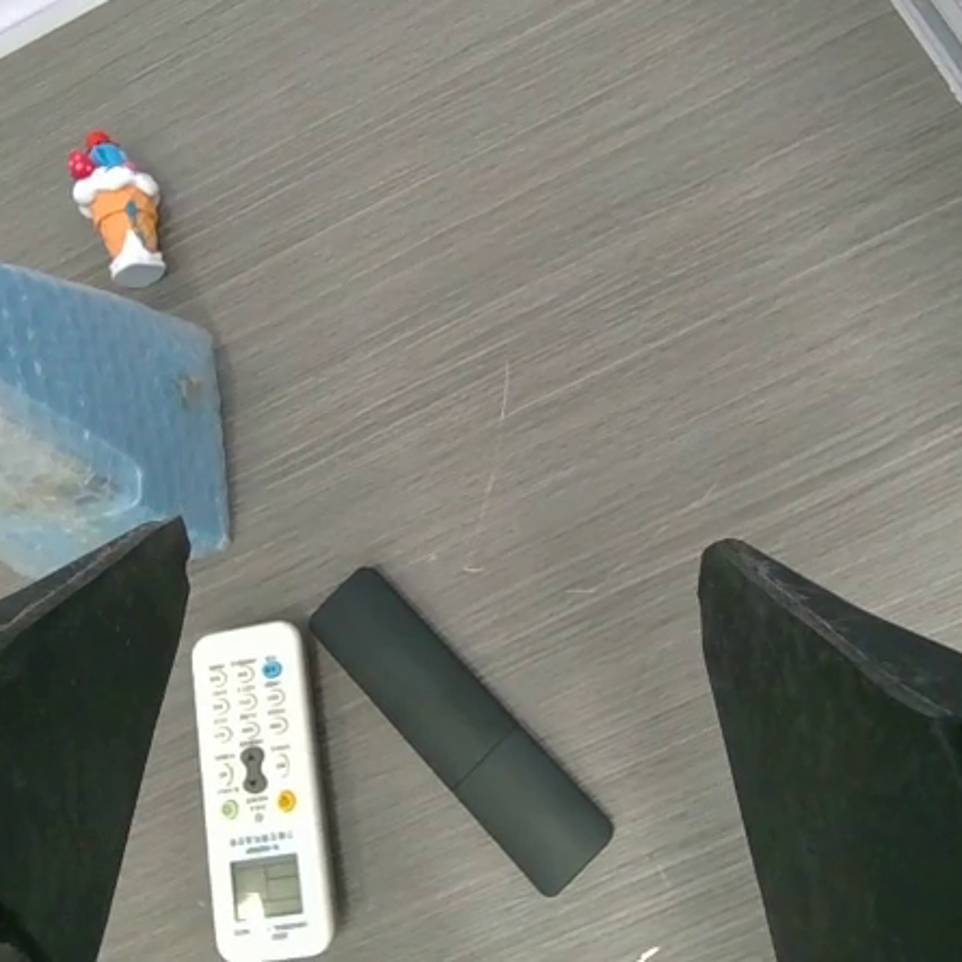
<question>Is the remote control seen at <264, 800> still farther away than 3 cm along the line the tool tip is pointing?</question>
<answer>yep</answer>
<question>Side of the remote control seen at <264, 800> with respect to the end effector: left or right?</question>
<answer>left</answer>
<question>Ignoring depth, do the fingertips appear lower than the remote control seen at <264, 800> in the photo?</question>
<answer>nope</answer>
